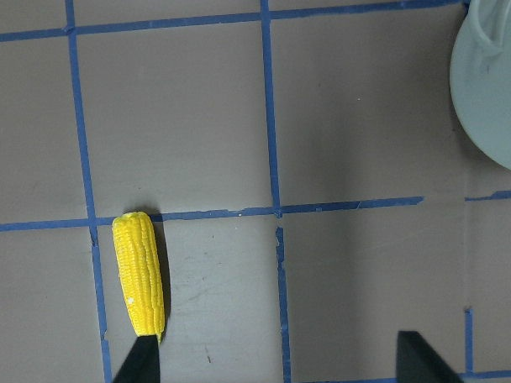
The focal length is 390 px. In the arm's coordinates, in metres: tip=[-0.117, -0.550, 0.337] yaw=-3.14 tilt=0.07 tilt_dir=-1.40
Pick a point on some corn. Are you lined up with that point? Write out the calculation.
Corn: at (140, 283)
Going straight down, the gripper lands at: (259, 233)
Error right in the image ≈ -0.147 m
Error up in the image ≈ -0.054 m
Image right, in the arm's axes = (cos(yaw), sin(yaw)) = (cos(-3.14), sin(-3.14)) = (-1.000, -0.002)
Image up, in the arm's axes = (-sin(yaw), cos(yaw)) = (0.002, -1.000)
Move = error right × image right + error up × image up = -0.147 × (-1.000, -0.002) + (-0.054) × (0.002, -1.000) = (0.147, 0.054) m
Goal = tip + move = (-0.117, -0.550) + (0.147, 0.054) = (0.030, -0.496) m
Distance to move = √(0.147² + 0.054²) = 0.157 m
Lined up (within 0.02 m)? 0.157 ≥ 0.02, so no
